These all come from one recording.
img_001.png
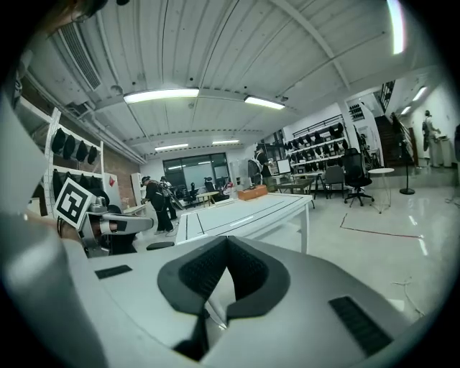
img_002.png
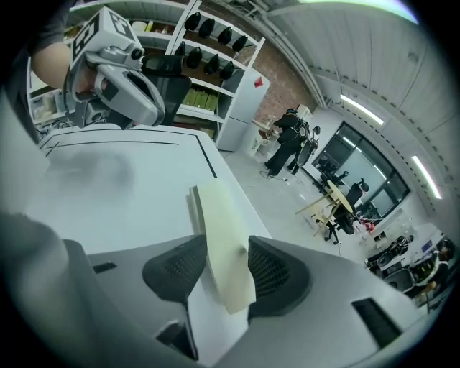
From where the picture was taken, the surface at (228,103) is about 1.51 m away.
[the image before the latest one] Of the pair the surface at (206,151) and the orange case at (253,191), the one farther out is the surface at (206,151).
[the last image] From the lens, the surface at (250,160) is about 2.51 m away.
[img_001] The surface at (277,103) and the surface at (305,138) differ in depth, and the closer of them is the surface at (277,103).
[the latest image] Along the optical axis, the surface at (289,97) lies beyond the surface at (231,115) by 0.76 m.
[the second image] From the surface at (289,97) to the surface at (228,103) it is 2.32 m.
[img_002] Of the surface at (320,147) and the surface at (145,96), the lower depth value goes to the surface at (145,96).
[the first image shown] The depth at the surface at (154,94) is 1.23 m.
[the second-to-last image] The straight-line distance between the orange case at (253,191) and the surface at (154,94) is 2.07 m.
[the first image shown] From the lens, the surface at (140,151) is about 3.91 m away.
